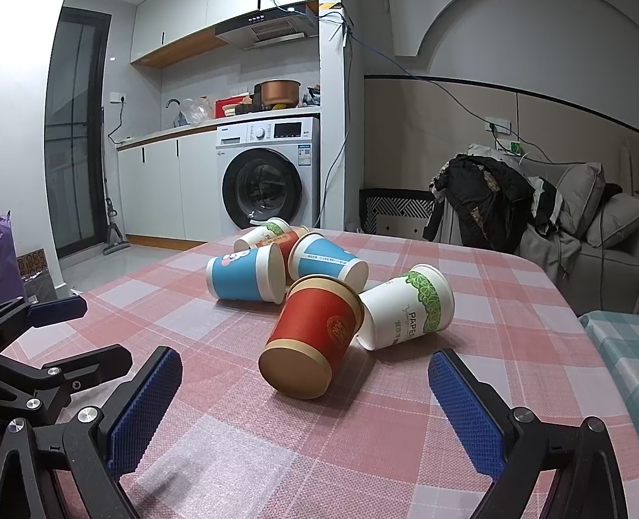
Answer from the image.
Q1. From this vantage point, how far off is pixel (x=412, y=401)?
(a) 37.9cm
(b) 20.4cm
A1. (b)

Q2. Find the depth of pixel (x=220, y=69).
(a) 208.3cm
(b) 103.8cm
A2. (a)

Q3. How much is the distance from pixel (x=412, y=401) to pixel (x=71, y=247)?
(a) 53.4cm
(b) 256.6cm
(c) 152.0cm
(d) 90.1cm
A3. (b)

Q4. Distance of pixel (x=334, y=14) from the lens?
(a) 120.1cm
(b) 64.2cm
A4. (a)

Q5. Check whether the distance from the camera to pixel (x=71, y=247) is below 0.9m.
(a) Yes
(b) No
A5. (b)

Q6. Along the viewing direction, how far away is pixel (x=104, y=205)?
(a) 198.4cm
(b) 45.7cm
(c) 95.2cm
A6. (a)

